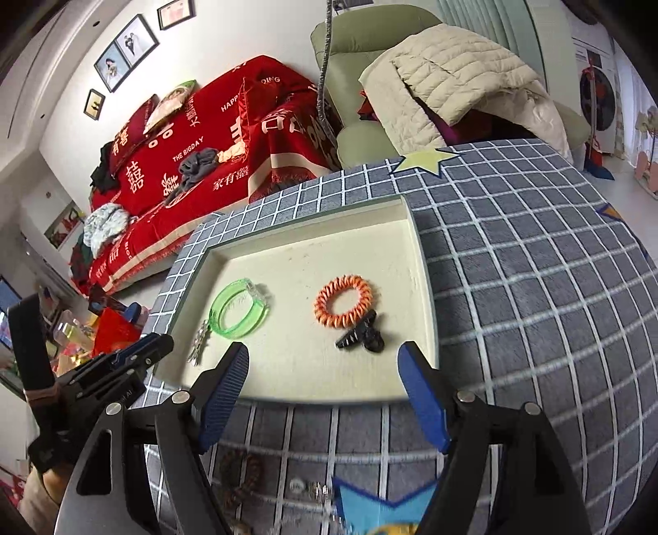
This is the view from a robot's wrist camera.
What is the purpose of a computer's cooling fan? A cooling fan moves air through the computer to carry heat away from its components.
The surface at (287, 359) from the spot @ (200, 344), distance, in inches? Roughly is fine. About 5in.
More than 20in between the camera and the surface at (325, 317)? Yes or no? No.
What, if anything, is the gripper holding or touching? The gripper does not appear to be holding anything.
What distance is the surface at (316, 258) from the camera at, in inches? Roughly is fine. About 12in.
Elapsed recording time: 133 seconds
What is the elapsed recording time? The elapsed recording time is 133 seconds.
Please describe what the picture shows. A tray holding a green band, a coiled orange band and a few small items rests on a checked cloth, with black and blue gripper jaws in the foreground and a red-covered sofa and a green armchair behind.
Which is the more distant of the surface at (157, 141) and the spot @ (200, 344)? The surface at (157, 141).
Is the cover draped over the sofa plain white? No, it is not.
